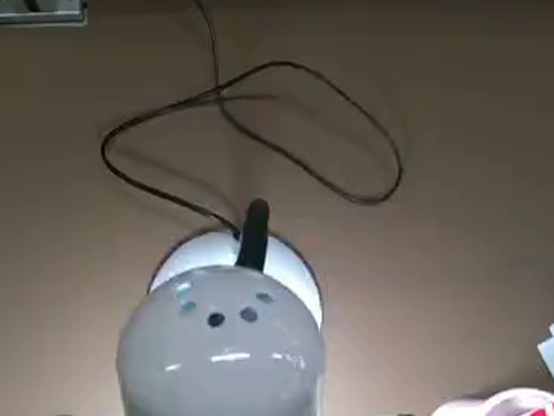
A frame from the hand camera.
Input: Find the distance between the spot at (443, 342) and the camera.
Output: Around 47.9 centimeters.
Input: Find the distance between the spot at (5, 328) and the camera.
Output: Around 45.3 centimeters.
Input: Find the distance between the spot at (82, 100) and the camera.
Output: Around 52.6 centimeters.
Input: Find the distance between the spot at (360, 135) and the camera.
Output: Around 53.7 centimeters.
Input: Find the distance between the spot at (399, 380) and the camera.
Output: Around 46.5 centimeters.
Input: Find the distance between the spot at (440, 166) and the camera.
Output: Around 53.4 centimeters.
